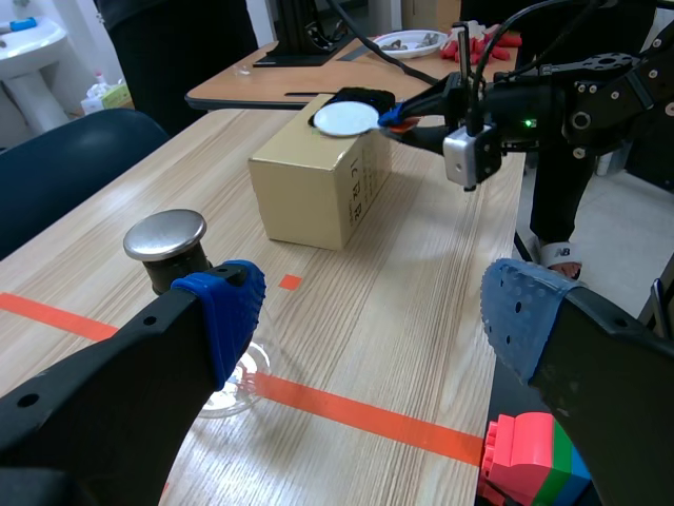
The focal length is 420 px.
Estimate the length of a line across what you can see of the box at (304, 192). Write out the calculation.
Physical size ≈ 14.4 cm
Endpoints: (270, 238), (346, 138)
Size in the image = √((346 - 270)² + (238 - 138)²) = 126 px
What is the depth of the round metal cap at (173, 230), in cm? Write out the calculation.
Physical size ≈ 4.8 cm
Endpoints: (126, 250), (203, 219)
Size in the image = √((203 - 126)² + (250 - 219)²) = 83 px
Distance = focal length × physical size / size in the image = 420 × 4.8 / 83 = 24.3 cm
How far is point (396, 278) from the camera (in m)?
0.415
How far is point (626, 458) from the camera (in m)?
0.081
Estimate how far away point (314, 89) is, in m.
0.845
